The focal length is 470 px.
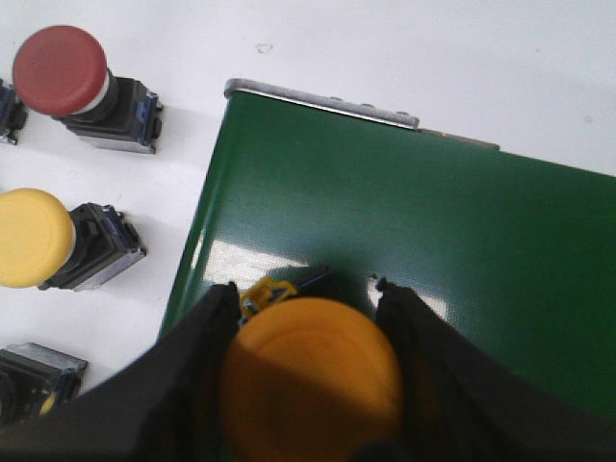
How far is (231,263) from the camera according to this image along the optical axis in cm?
18.3

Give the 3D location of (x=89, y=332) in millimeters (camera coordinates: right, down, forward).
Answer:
(-114, 64, 248)

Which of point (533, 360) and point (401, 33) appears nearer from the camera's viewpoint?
point (533, 360)

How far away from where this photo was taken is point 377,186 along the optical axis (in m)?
0.185

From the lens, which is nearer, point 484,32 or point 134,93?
point 134,93

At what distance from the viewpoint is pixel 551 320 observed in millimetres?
175

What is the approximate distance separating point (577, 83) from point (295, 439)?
0.250 m

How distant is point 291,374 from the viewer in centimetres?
9.9

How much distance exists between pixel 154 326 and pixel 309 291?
0.452 feet

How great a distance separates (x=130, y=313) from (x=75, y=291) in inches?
1.16

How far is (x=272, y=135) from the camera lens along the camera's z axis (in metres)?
0.189

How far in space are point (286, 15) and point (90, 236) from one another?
162 millimetres

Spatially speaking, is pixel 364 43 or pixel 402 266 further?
pixel 364 43

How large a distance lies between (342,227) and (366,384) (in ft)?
0.295

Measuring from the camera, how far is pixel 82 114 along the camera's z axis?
8.07 inches

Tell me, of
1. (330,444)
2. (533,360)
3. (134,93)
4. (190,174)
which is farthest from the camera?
(190,174)

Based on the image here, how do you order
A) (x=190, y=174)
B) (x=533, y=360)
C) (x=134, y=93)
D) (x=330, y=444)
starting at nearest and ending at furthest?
(x=330, y=444), (x=533, y=360), (x=134, y=93), (x=190, y=174)

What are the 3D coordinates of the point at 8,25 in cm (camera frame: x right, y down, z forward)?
(-17.6, -10.8, 27.8)

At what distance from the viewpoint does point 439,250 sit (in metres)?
0.181

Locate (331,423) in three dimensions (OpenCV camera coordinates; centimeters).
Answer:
(0.5, 4.3, 9.6)

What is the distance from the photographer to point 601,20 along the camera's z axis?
0.266 metres

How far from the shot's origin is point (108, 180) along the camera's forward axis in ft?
0.855

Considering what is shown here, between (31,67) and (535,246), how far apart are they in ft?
0.688
